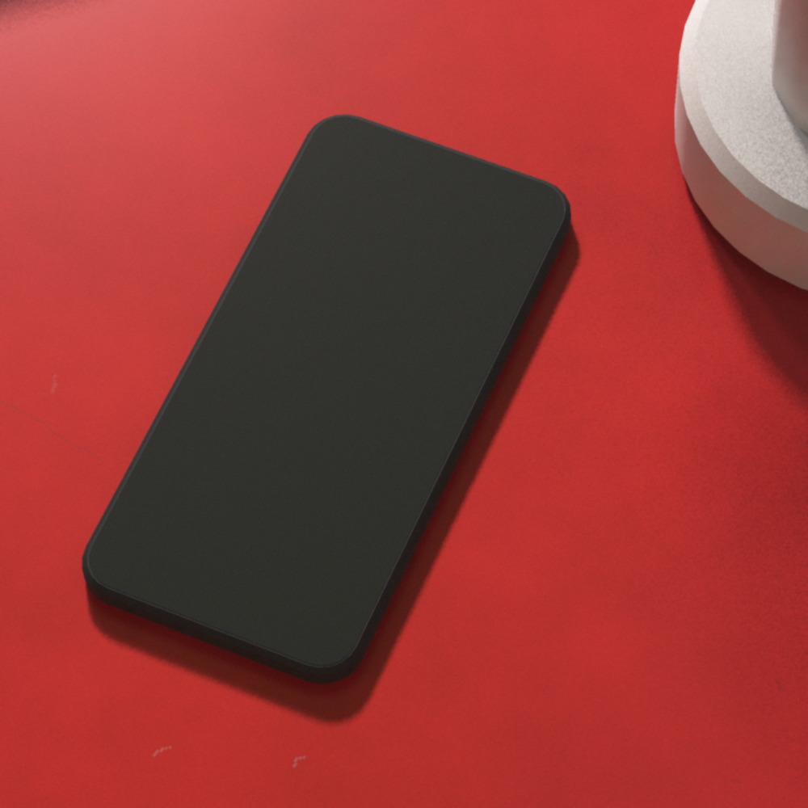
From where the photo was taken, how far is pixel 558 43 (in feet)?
3.12

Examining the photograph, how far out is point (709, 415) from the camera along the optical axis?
2.917ft

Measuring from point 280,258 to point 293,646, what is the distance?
0.382ft

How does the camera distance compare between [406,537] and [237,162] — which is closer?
[406,537]

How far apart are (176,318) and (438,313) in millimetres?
72

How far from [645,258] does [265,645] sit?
6.16 inches

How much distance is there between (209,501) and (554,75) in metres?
0.17

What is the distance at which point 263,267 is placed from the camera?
2.971 feet

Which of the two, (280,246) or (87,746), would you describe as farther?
(280,246)

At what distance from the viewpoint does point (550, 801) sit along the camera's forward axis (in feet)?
2.74

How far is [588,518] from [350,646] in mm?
74

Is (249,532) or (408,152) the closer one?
(249,532)

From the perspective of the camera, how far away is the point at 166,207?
92.6cm

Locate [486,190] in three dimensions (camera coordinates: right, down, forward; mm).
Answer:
(22, -58, 916)

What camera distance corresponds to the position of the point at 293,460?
0.88 meters

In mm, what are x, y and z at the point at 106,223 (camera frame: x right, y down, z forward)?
(-82, -50, 924)

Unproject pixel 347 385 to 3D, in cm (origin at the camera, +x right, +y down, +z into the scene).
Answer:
(-1.5, -0.5, 88.7)

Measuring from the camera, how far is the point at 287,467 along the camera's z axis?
87.5cm

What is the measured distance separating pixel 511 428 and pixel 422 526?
1.58 inches

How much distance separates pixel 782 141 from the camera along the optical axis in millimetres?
890

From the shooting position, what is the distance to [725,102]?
0.90 m
